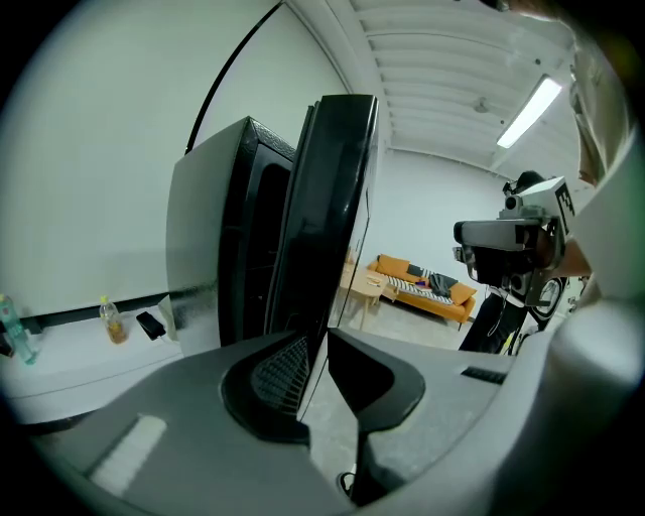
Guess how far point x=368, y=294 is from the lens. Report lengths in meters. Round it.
Approx. 1.36 metres.
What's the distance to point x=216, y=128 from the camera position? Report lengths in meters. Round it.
Approx. 0.54 metres.
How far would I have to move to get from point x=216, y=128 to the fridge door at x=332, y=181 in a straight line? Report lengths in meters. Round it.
Approx. 0.90 metres.
